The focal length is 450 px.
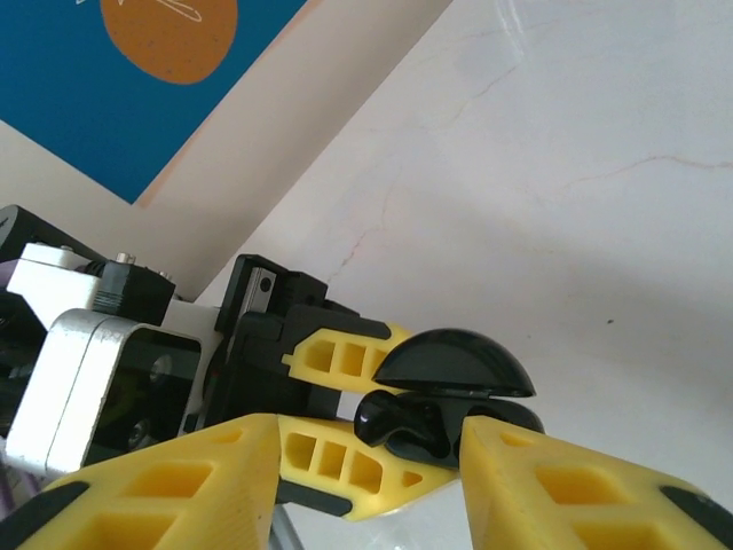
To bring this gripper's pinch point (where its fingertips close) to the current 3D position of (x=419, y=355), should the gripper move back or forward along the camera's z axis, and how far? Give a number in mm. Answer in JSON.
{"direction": "forward", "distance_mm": 39}

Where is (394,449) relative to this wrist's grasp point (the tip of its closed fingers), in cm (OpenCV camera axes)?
(0.8, 2.1, 4.7)

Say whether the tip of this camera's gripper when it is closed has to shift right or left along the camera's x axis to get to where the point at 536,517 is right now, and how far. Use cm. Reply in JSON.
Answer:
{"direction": "right", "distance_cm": 2.0}

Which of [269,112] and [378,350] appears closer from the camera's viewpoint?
[378,350]

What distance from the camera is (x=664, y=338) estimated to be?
0.278 metres

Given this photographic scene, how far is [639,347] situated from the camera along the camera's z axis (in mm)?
284

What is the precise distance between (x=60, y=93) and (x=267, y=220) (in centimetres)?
27.9

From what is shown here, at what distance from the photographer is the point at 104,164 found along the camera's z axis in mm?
563

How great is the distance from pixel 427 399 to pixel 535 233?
10.72 inches

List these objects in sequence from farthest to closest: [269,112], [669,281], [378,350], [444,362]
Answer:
[269,112]
[669,281]
[378,350]
[444,362]

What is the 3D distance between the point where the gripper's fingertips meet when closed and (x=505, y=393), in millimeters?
50

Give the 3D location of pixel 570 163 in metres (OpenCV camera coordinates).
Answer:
(0.180, -0.095, 0.385)

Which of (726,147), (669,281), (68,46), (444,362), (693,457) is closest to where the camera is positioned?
(444,362)

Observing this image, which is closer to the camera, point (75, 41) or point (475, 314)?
point (475, 314)

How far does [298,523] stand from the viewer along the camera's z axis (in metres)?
0.363

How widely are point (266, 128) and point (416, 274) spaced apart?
36.9cm

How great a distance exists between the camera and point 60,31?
1.600 ft

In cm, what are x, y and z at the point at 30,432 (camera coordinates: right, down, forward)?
(-9.0, 4.3, 12.0)

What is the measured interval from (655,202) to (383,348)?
0.921ft

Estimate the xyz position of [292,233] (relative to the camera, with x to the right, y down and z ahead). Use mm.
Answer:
(-90, -51, 578)

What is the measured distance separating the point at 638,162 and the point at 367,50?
47.5 cm

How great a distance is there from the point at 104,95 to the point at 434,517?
56.9cm

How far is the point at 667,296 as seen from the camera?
0.950 ft

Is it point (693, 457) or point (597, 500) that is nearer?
point (597, 500)

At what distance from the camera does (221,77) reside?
0.594 metres

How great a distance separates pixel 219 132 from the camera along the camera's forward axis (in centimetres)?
62.3

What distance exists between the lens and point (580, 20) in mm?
470
